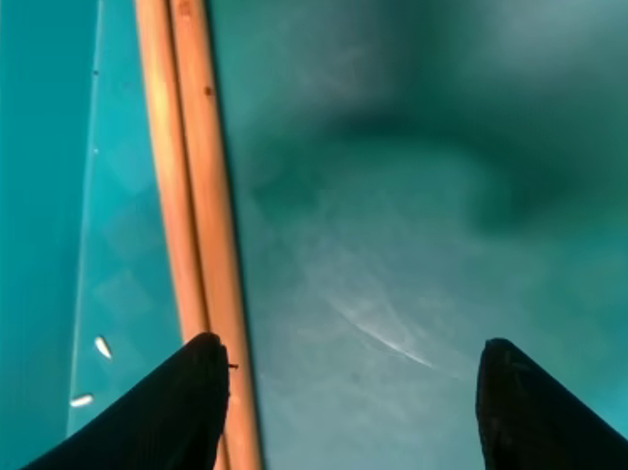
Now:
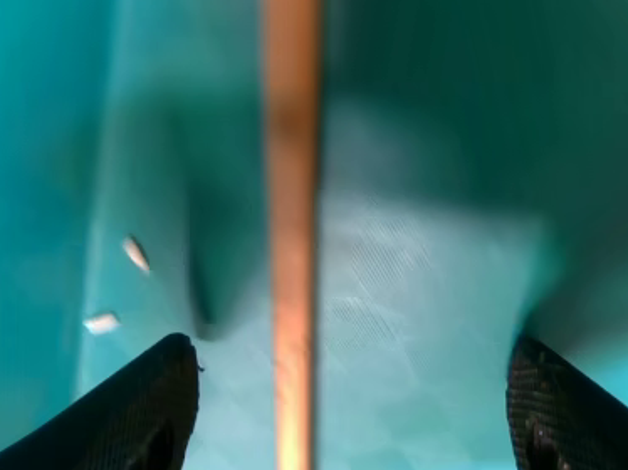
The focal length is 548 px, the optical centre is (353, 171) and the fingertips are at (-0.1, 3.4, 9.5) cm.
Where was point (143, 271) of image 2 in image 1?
[107, 357]
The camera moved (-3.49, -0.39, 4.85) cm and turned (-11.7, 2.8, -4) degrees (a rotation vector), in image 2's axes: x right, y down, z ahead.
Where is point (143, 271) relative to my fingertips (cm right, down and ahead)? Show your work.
Same point in image 1: (107, 357)
Lens distortion: small
With the camera's turn undone = (107, 357) rotated by (11.7, -2.8, 4) degrees = (77, 224)
Shift in x = 77 − 143 = -66 px
Pixels from centre = 77 − 353 = -276 px
Depth = (focal length × move right − pixels from centre × move ahead) / shift = (548 × (-3.49) − (-276) × 4.85) / (-66) = (-1912.52 − (-1338.6)) / (-66) = -573.92 / (-66) = 8.7 cm
Right of the camera = (x − centre x) × depth / focal length = (143 − 353) × 8.7 / 548 = -3.3 cm
Down from the camera = (y − centre y) × depth / focal length = (271 − 171) × 8.7 / 548 = 1.6 cm
From the fingertips = (right, down, depth) − fingertips = (-3.3, 1.6, 8.7) − (-0.1, 3.4, 9.5) = (-3.2, -1.8, -0.8) cm
Is that point where the fingertips would close? no
